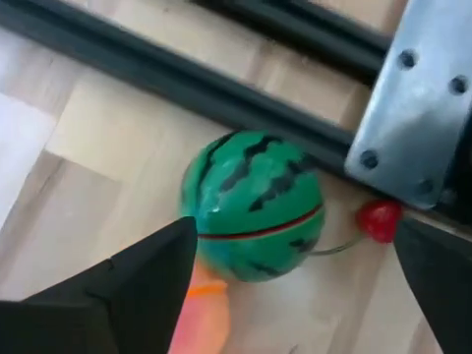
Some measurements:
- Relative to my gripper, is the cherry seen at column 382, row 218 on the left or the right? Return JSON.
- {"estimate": "right"}
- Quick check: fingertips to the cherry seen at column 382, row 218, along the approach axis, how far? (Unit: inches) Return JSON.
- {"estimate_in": 1.8}
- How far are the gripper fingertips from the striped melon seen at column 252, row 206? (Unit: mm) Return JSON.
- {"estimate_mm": 20}
